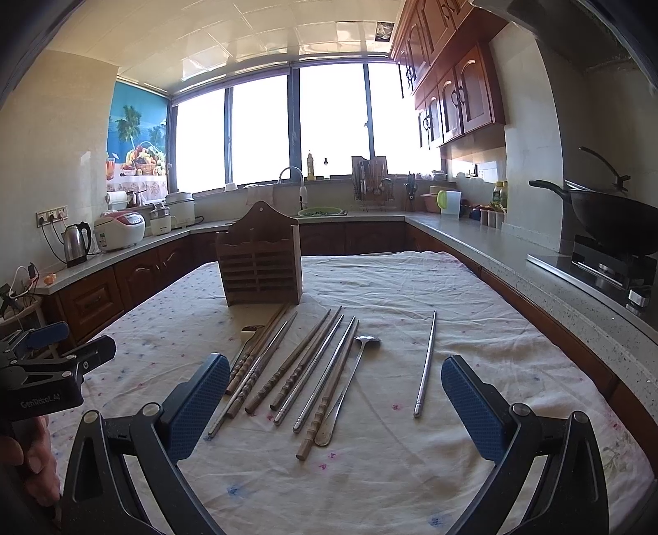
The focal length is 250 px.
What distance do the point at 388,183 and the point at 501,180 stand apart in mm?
795

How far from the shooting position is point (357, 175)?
5.547ft

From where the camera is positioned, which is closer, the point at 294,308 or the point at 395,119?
the point at 294,308

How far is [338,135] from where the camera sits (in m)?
1.931

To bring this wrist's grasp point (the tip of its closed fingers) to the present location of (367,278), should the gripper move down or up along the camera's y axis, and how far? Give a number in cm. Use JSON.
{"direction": "up", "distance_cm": 4.5}

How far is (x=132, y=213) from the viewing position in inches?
42.47

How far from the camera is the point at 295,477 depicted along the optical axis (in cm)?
14.5

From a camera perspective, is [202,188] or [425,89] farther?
[202,188]

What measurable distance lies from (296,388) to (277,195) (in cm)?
192.3

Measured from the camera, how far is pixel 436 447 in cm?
15.9

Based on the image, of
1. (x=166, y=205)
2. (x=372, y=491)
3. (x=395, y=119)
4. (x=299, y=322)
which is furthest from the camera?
(x=395, y=119)

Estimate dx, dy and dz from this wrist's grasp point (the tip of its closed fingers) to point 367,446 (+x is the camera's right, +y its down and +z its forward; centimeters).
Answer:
(2.5, 9.5, 4.3)

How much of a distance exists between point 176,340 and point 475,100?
1.357 m

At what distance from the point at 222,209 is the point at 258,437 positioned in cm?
219.9

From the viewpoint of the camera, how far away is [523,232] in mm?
723

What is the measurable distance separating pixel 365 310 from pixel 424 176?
180.0 centimetres

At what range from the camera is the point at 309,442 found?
17.5cm

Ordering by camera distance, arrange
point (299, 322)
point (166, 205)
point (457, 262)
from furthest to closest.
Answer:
point (166, 205)
point (457, 262)
point (299, 322)

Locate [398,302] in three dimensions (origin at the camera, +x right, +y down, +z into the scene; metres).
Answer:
(0.110, 0.035, 0.428)

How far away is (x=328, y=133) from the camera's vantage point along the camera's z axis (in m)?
1.929

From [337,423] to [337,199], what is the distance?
1874mm

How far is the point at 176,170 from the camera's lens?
81.10 inches

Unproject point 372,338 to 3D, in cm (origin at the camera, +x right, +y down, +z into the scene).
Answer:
(5.0, 7.3, 32.7)

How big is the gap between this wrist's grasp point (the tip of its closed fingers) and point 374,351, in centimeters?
18.4

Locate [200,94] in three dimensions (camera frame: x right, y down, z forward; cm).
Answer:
(-135.8, -190.0, 175.1)

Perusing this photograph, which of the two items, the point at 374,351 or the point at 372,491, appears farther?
the point at 374,351

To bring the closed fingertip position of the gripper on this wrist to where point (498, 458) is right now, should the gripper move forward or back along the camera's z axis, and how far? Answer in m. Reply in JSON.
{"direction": "back", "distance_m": 0.079}
